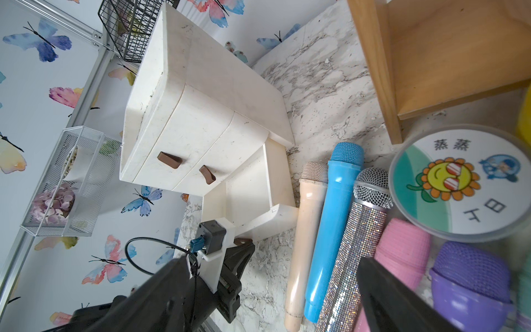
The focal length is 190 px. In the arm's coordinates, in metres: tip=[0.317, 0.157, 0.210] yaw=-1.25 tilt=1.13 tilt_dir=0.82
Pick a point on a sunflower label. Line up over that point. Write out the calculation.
Sunflower label: at (460, 184)
Spot straight below the gripper: (390, 267)
Gap right in the picture ~ 0.084 m
Gap up in the picture ~ 0.053 m
Picture right, in the arm's axes = (cos(yaw), sin(yaw)) = (cos(-1.25), sin(-1.25)) = (0.315, -0.949)
Picture up, in the arm's axes = (-sin(yaw), cos(yaw)) = (0.949, 0.315)
Move = gap right * picture right + gap up * picture up = 0.084 * (0.315, -0.949) + 0.053 * (0.949, 0.315) = (0.077, -0.063) m
New position = tip + move = (0.317, 0.157) + (0.077, -0.063) = (0.394, 0.094) m
Distance to move = sqrt(0.077**2 + (-0.063)**2) = 0.099 m
Lined up to begin with (within 0.02 m)? 0.099 >= 0.02, so no
